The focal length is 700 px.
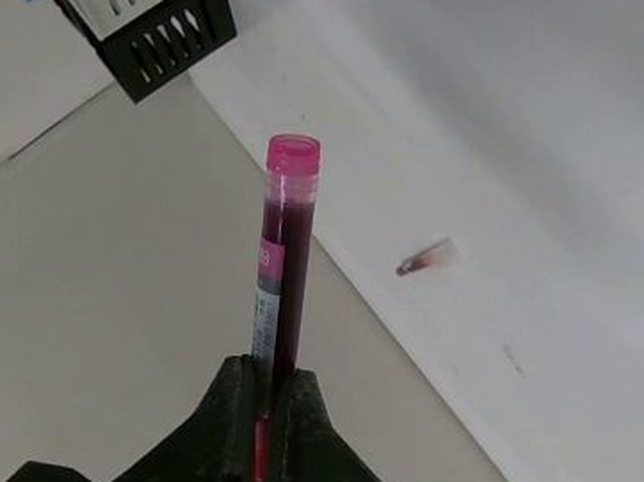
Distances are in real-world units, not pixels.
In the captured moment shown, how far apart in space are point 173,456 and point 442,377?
675 mm

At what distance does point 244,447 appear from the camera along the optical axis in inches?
3.72

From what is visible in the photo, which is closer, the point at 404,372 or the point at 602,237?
the point at 602,237

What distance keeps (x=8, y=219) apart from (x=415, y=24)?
72.5cm

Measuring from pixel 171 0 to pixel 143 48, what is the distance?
0.043m

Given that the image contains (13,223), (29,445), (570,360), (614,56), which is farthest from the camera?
(13,223)

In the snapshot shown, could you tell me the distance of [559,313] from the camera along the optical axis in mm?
383

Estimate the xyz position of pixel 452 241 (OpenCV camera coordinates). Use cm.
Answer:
(8.5, 0.1, 46.0)

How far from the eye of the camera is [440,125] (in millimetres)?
371

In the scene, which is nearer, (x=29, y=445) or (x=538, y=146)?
(x=538, y=146)

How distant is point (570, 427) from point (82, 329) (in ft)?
1.936

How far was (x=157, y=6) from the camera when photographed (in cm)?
53.3

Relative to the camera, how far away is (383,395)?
810 mm

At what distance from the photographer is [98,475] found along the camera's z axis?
78.2 cm

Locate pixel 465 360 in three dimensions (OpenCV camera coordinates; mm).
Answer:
(126, 106, 614)

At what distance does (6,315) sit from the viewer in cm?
84.9

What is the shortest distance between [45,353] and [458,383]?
0.493m

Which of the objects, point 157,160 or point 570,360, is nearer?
point 570,360

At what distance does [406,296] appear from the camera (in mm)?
660

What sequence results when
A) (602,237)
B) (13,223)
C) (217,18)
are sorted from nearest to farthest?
1. (602,237)
2. (217,18)
3. (13,223)

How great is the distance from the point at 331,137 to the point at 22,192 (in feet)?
1.748

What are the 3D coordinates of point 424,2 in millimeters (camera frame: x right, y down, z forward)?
(44, -103, 313)

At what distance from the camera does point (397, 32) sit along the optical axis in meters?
0.352
